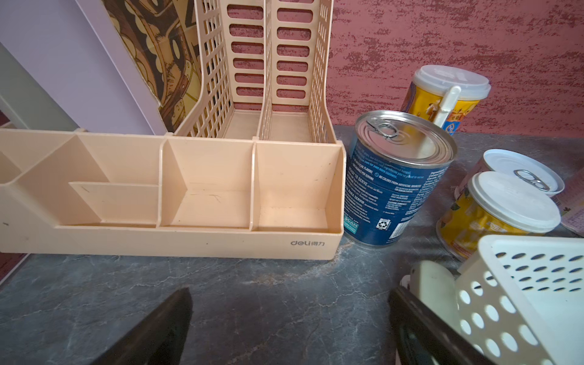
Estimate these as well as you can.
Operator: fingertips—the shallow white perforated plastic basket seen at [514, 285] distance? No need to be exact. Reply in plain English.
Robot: Distance from the fingertips to the shallow white perforated plastic basket: 5 inches.
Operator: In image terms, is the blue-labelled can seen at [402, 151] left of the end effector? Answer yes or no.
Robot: no
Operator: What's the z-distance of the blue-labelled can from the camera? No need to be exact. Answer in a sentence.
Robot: The blue-labelled can lies at roughly 7 inches from the camera.
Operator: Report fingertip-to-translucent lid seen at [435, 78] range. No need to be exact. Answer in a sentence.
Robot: The distance from the fingertips to the translucent lid seen at [435, 78] is 9 inches.
